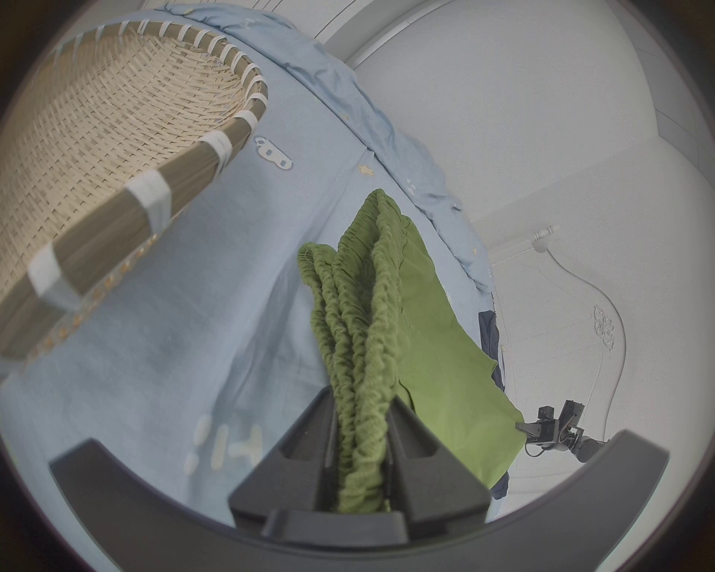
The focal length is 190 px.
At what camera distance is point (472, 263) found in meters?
0.640

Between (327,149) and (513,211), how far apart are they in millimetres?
1704

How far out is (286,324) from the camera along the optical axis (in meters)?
0.130

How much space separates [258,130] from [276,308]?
0.669 feet

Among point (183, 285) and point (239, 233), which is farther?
point (239, 233)

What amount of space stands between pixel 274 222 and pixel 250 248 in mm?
34

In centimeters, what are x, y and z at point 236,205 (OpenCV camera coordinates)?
(-9.3, -6.2, 12.6)

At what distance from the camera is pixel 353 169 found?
0.940 feet

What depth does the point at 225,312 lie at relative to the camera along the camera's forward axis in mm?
100

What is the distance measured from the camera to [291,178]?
179 mm

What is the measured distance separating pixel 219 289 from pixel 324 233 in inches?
4.50

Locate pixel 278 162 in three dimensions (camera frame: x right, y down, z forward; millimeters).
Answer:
(-83, -131, 174)

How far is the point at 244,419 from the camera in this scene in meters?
0.086

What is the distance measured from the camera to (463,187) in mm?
1324

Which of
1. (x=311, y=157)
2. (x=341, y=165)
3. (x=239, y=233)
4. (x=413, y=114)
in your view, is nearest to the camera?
(x=239, y=233)

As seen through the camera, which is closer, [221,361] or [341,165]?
[221,361]

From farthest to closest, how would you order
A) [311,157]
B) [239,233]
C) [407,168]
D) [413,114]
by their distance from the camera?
[413,114] → [407,168] → [311,157] → [239,233]

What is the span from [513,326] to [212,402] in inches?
47.81

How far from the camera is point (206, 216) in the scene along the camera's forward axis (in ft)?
0.351

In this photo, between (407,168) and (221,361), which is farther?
(407,168)

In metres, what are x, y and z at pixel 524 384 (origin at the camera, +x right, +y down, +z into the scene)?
(0.789, 0.464, 0.669)

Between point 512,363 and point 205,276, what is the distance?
116.5cm

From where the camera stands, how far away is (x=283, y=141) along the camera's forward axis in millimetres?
189
